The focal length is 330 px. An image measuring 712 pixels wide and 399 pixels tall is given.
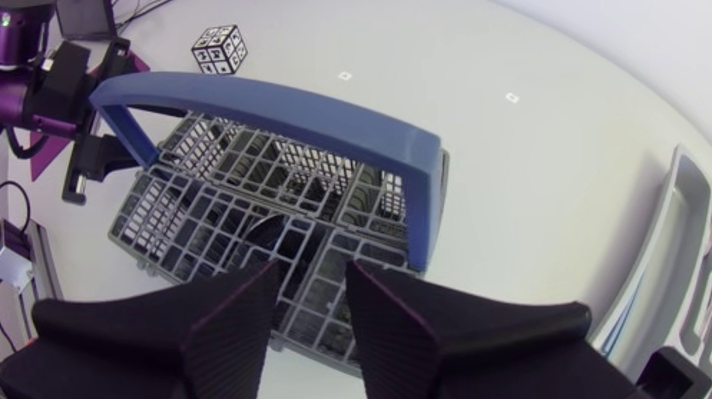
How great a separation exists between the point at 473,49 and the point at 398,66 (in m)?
0.131

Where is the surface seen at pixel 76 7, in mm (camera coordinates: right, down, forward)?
(-889, -624, 619)

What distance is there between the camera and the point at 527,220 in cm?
30.5

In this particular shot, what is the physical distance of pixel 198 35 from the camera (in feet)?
1.823

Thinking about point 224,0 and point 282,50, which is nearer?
point 282,50

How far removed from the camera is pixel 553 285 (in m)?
0.269

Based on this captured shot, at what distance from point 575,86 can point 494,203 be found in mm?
271

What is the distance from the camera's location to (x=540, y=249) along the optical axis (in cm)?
28.8

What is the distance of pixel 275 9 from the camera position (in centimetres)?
56.5

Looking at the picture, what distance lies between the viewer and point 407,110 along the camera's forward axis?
15.34 inches

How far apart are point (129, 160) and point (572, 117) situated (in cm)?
51.3

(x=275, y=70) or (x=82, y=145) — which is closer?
(x=82, y=145)

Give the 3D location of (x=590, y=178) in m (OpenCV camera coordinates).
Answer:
(0.287, -0.021, 0.320)

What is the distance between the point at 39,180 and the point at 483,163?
0.752m

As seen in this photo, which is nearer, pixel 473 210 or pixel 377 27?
pixel 473 210

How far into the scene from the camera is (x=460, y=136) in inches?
14.28

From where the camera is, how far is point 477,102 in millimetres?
388

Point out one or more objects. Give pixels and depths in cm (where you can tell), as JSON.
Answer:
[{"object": "black-and-white patterned cube", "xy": [218, 46], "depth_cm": 41.5}, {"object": "dark utensil", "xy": [261, 239]}]
